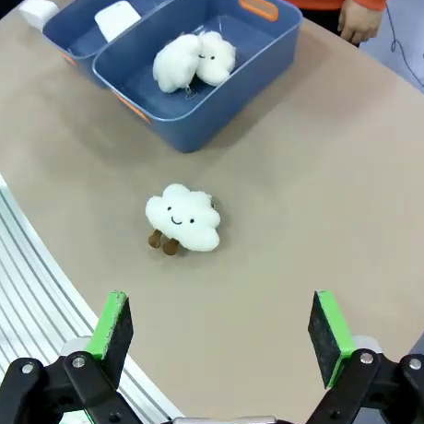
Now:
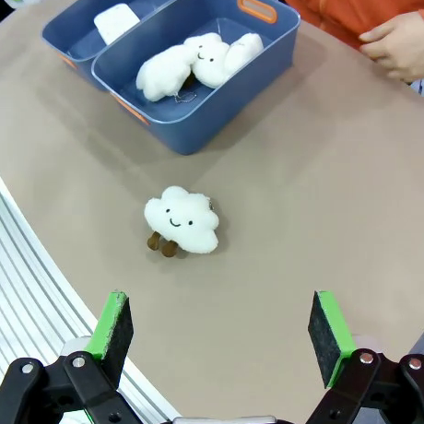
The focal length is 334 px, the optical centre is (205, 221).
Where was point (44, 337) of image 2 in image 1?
[45, 335]
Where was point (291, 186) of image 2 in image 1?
[293, 184]
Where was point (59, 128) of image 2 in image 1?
[60, 126]
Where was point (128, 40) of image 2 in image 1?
[129, 37]
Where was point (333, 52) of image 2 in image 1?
[335, 50]
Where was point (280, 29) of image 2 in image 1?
[282, 26]
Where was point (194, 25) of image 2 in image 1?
[195, 23]
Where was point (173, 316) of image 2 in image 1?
[174, 314]
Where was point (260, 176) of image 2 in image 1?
[261, 174]
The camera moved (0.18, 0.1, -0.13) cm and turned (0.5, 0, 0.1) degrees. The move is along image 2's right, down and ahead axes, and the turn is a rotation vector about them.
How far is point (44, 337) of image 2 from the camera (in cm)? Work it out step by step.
In image 1: (45, 335)
Lens distortion: too large to triangulate
Depth ≈ 57.7 cm
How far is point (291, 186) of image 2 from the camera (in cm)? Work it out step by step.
In image 1: (293, 184)
Lens distortion: small
Corrected for the turn = (293, 184) rotated by (-0.5, 0, -0.1) degrees = (293, 187)
Parallax in x = 293 - 291 = 2 px, too small to triangulate
Depth ≈ 43.4 cm
